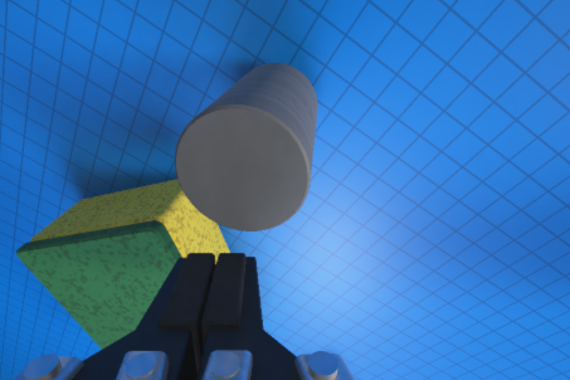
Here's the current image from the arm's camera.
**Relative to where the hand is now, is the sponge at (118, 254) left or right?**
Left

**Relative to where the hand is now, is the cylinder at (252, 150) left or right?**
Right

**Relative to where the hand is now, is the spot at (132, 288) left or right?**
Left

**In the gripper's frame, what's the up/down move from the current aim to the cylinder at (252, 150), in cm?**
Up 4.0 centimetres

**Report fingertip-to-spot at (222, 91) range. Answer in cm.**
About 7.0 centimetres

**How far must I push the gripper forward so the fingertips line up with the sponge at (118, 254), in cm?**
About 2.4 centimetres

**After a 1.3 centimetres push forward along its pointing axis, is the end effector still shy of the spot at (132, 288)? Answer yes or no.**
Yes

